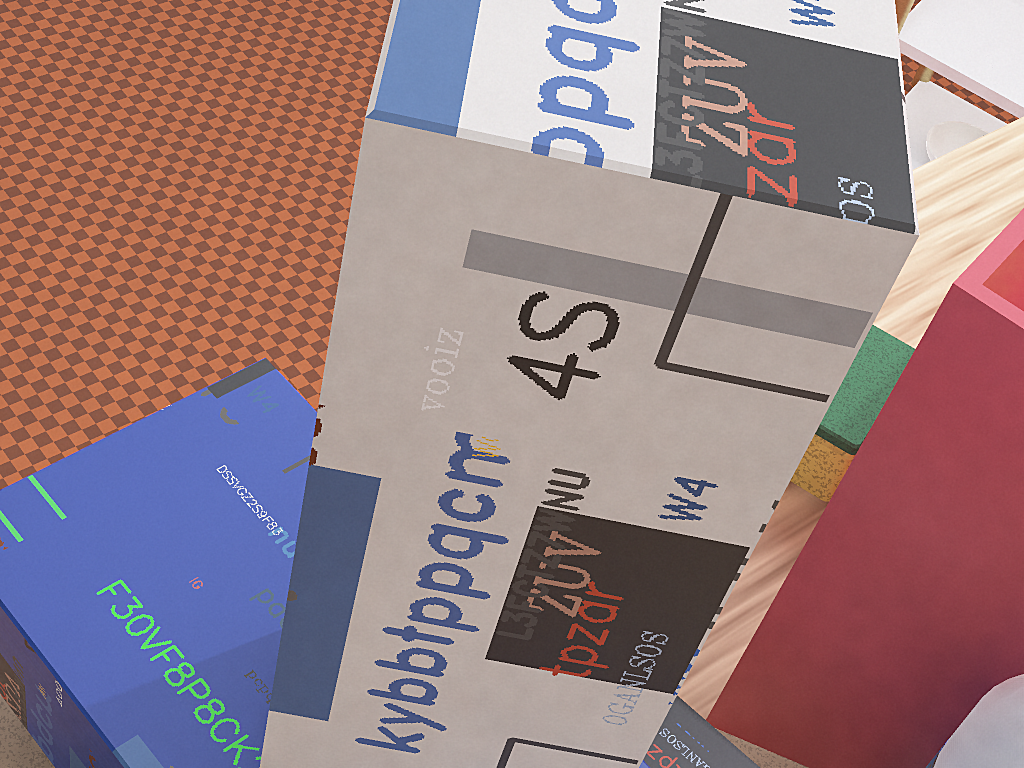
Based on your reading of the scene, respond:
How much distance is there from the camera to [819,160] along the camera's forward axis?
0.639 ft

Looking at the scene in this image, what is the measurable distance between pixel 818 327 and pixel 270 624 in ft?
0.714

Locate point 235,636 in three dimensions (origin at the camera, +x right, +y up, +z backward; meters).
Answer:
(-0.065, -0.059, -0.385)

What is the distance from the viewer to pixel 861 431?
616 millimetres

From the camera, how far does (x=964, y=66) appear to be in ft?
5.681

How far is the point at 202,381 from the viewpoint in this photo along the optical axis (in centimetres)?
157.3

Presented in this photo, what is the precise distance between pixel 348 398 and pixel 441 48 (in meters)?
0.052

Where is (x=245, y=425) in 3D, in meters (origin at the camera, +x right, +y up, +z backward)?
(-0.069, -0.011, -0.425)

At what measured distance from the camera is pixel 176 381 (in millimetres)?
1567

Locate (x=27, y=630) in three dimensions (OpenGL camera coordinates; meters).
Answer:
(-0.111, -0.056, -0.375)

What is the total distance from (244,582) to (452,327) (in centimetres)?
20.1

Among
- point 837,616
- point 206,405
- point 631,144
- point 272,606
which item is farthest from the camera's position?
point 837,616

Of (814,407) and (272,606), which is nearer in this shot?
(814,407)

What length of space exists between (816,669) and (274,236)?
4.193ft

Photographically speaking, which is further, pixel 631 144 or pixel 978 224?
pixel 978 224

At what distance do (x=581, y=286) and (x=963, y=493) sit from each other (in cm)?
26.0

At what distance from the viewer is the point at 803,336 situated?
20.5 centimetres

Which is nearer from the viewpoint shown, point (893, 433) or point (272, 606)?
point (272, 606)

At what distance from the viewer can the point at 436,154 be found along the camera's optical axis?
18.8 cm

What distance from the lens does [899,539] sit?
18.00 inches

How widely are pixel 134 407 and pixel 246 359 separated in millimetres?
123

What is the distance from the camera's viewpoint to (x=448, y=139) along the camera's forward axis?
0.187 metres

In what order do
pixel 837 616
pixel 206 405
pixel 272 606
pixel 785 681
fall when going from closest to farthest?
1. pixel 272 606
2. pixel 206 405
3. pixel 837 616
4. pixel 785 681
